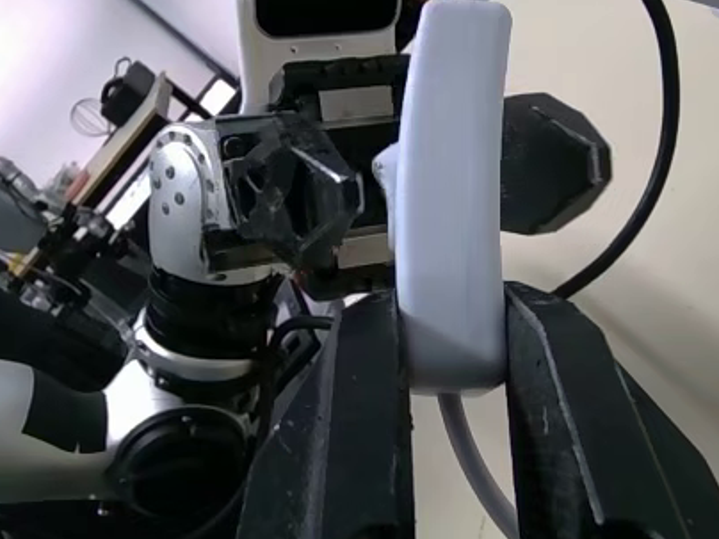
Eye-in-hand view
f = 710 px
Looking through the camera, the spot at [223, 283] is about 302 mm away.
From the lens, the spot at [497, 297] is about 89 mm away.
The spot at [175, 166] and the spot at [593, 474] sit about 231 mm from each other.
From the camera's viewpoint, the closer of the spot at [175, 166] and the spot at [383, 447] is the spot at [383, 447].
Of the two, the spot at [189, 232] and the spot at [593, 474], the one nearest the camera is the spot at [593, 474].
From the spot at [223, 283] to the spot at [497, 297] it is 226 mm.
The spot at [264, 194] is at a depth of 177 mm.
